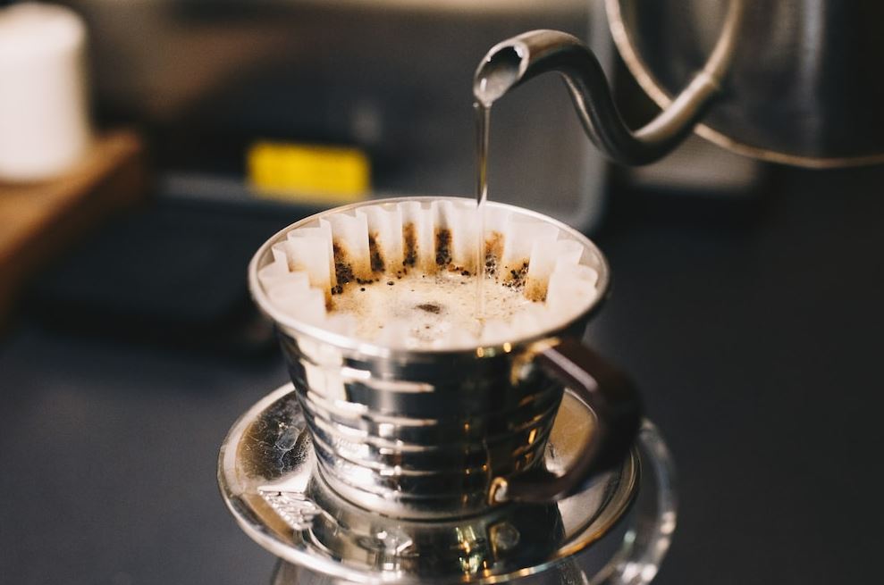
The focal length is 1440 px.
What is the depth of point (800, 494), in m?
0.693
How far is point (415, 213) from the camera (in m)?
0.459
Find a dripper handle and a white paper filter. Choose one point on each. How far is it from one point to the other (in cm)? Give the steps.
Dripper handle: pixel (605, 435), depth ≈ 37.5 cm
White paper filter: pixel (430, 275), depth ≈ 46.6 cm
Offset in the image plane ≈ 6.3 cm
Depth offset = 46.6 - 37.5 = 9.1 cm
Total distance = sqrt(offset in the image plane^2 + depth offset^2) = sqrt(6.3^2 + 9.1^2) = 11.1 cm
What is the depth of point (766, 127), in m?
0.560
